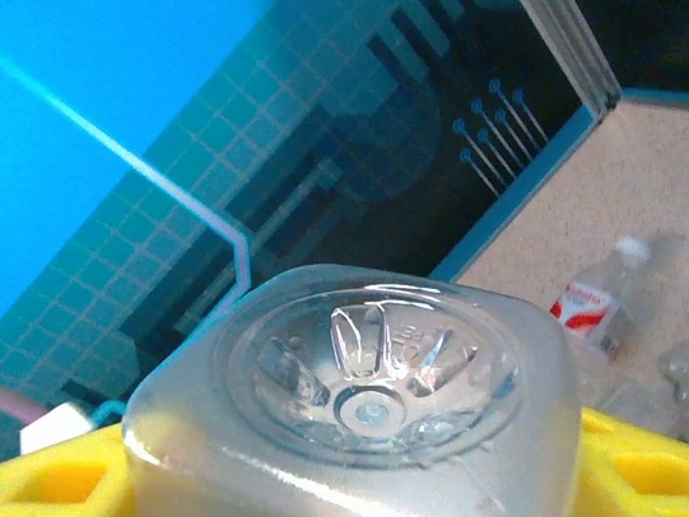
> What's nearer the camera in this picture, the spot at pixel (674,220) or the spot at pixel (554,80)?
The spot at pixel (674,220)
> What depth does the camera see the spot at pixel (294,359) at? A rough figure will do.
3 in
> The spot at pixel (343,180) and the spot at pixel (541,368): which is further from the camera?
The spot at pixel (343,180)
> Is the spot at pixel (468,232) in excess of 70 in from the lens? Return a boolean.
False
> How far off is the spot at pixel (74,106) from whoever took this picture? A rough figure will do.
20 in
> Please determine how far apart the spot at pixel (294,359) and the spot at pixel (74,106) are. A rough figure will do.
22 in
